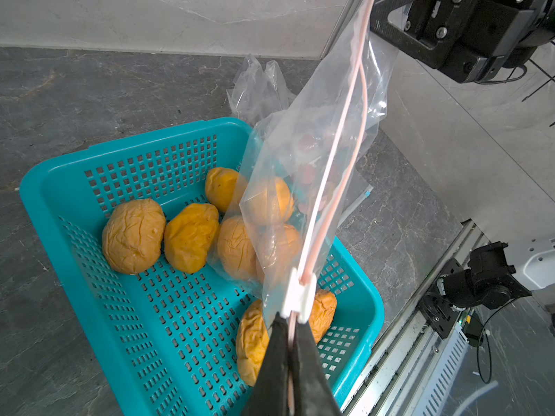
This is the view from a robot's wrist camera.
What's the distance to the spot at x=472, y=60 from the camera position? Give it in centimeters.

15.8

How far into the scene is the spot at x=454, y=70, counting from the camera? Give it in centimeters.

17.0

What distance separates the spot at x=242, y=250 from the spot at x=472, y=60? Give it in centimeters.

26.9

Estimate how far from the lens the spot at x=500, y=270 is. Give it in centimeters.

36.2

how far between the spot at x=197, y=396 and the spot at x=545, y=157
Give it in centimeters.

84.5

